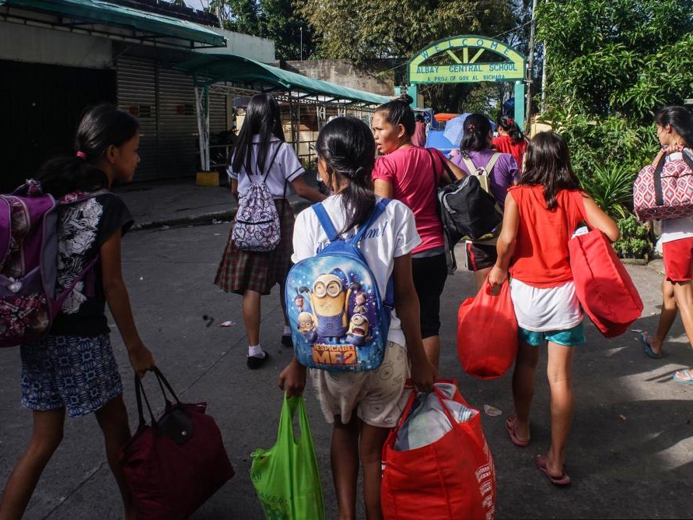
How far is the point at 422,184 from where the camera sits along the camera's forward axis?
3.71 meters

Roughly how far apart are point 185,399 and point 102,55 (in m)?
11.7

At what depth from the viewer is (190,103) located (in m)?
17.2

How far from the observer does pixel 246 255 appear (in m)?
4.45

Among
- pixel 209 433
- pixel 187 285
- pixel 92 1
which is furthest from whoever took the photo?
pixel 92 1

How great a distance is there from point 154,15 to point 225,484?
1290 cm

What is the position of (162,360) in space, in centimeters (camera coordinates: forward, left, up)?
(476, 133, -73)

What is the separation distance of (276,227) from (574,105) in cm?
564

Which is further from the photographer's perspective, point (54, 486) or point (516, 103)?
point (516, 103)

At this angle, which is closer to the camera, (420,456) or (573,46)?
(420,456)

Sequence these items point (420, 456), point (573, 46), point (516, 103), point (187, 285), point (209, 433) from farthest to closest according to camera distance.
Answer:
point (516, 103) > point (573, 46) > point (187, 285) > point (209, 433) > point (420, 456)

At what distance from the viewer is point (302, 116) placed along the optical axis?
22.5 m

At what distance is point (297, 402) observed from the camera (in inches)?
99.0

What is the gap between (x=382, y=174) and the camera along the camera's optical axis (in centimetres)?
364

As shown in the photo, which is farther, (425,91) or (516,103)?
(425,91)

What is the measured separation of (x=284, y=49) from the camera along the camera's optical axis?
121ft

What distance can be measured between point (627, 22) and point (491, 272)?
248 inches

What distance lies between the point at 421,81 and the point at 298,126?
4.67 m

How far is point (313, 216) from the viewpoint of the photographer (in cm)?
235

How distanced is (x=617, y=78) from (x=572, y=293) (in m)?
5.98

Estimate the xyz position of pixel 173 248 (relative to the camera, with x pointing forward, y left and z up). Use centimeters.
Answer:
(868, 227, 15)

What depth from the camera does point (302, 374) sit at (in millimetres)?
2417

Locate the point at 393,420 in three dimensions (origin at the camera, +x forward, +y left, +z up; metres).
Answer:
(2.42, -0.17, -0.59)
